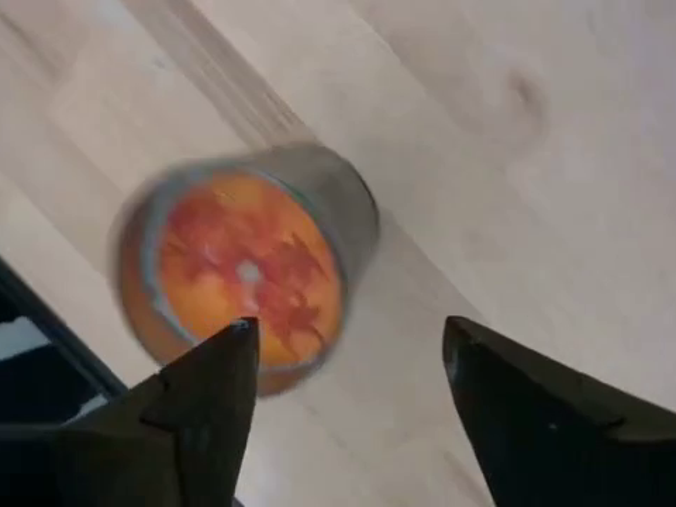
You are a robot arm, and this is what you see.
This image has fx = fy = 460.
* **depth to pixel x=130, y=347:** 26.5 centimetres.
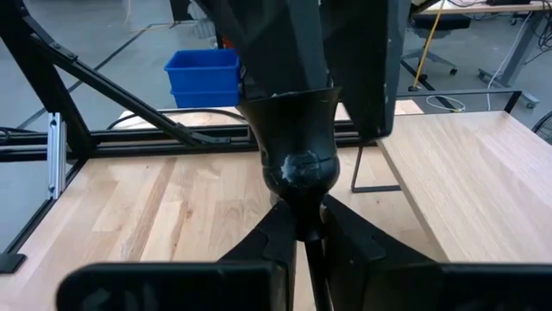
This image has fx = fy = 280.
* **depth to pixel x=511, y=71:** 246.7 centimetres.
